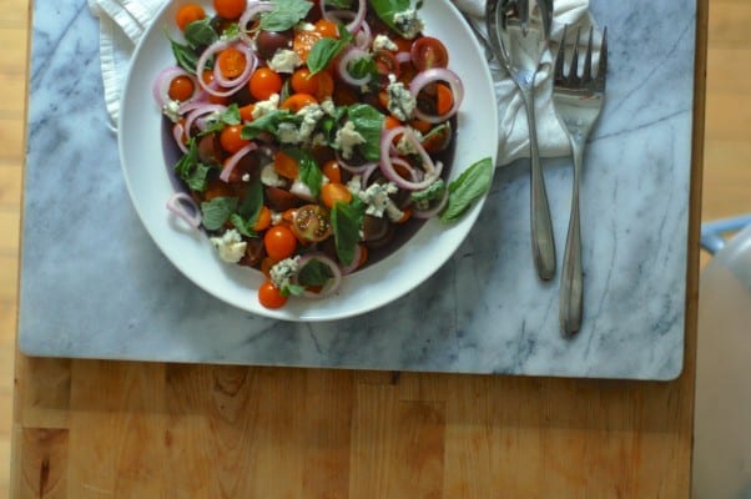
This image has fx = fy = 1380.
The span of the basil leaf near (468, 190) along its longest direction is 5.3 cm.
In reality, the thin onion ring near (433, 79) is 3.6 cm wide.
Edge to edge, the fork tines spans 3.8 cm.
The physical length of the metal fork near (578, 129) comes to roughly 21.5 cm.
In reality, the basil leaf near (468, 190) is 2.1 cm wide.
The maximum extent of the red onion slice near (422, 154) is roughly 4.6 cm.
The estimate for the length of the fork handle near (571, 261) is 13.7 cm.
